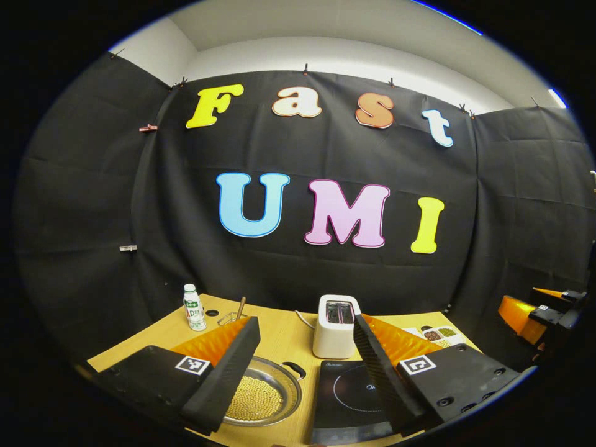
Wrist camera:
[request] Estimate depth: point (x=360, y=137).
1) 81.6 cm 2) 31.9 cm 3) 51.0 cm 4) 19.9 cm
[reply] 1
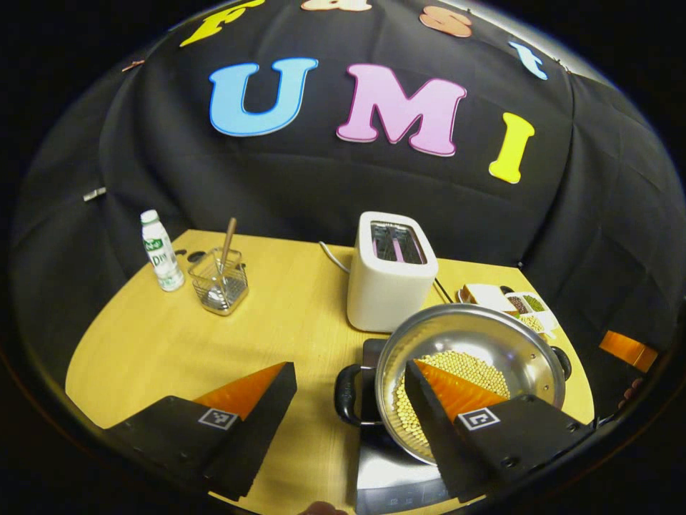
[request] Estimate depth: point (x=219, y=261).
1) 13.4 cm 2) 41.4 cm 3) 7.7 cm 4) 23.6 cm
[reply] 2
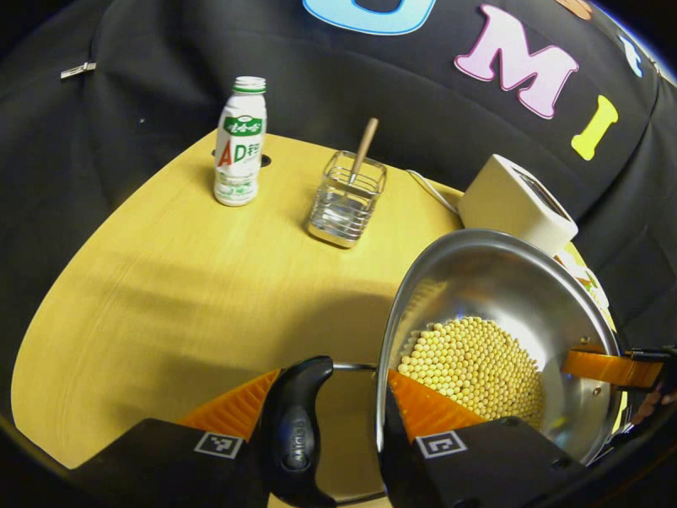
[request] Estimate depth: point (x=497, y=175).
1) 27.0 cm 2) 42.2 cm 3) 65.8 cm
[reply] 2
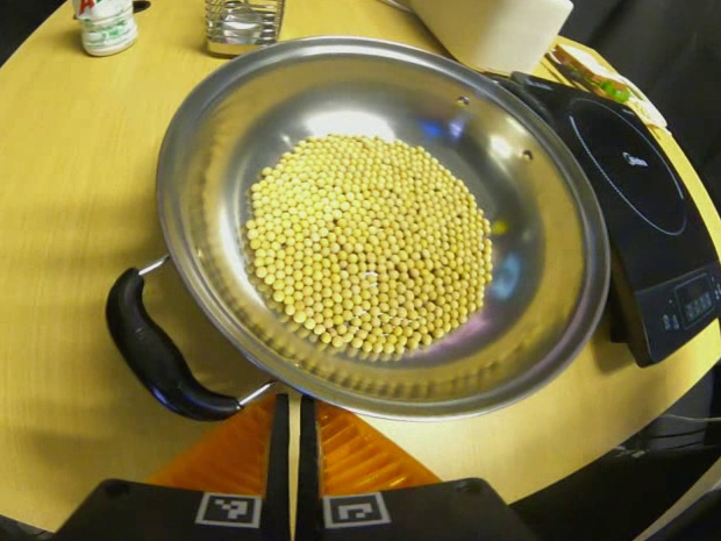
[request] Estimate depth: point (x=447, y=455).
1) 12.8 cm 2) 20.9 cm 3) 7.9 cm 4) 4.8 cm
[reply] 2
